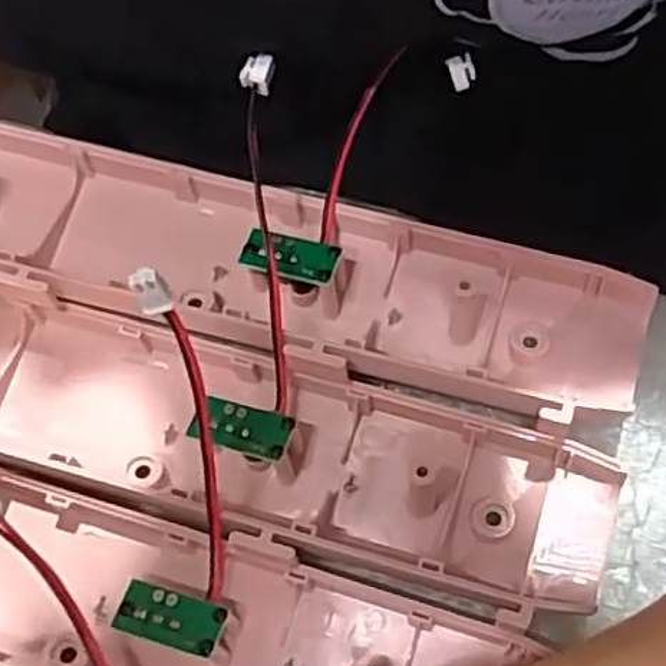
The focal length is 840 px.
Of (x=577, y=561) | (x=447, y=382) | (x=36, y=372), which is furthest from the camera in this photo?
(x=36, y=372)

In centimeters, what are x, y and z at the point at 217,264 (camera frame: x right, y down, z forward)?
(-3.6, -2.1, 28.6)

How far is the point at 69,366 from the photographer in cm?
28.5

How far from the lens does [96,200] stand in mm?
306

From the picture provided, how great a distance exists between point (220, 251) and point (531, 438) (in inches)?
4.71

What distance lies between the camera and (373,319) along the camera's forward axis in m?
0.272

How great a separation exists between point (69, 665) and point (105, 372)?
8.9 cm

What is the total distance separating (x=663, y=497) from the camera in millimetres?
239

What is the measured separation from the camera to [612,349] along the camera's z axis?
0.820 ft

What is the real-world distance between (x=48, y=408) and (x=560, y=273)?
0.553ft

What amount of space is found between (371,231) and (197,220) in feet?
0.193

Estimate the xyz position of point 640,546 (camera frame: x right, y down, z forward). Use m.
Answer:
(0.093, 0.065, 0.238)

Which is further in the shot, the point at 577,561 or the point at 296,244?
the point at 296,244

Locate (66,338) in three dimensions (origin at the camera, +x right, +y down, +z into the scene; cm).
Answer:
(-8.4, 0.3, 28.9)

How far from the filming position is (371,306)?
0.899ft

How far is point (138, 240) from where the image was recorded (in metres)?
0.299

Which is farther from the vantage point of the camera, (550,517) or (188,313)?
(188,313)

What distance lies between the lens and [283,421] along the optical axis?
0.816ft

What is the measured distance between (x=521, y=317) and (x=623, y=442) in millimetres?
52

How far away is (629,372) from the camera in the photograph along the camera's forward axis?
24.4cm

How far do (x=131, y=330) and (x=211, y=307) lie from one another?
0.082ft

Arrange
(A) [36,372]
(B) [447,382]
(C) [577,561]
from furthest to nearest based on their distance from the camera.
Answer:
(A) [36,372] > (B) [447,382] > (C) [577,561]

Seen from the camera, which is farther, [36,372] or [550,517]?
[36,372]
